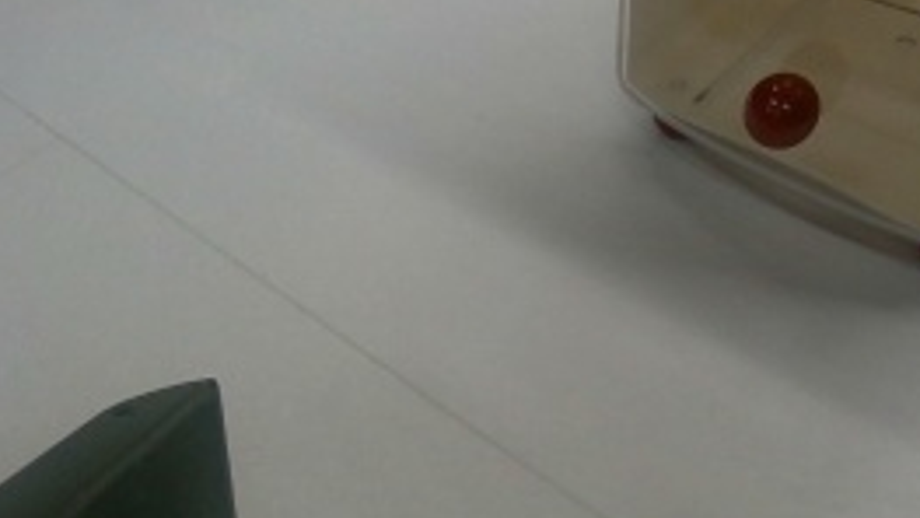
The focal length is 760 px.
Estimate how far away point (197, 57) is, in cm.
29.3
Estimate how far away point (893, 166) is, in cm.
21.4
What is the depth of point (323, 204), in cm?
24.6
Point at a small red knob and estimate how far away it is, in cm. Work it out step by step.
Pixel: (781, 106)
Edge pixels: (746, 112), (816, 112)
Size in pixels = 816 - 746 = 70 px
True size ~ 1.6 cm
Depth = focal length * true size / size in pixels = 760 * 1.6 / 70 = 17.4 cm
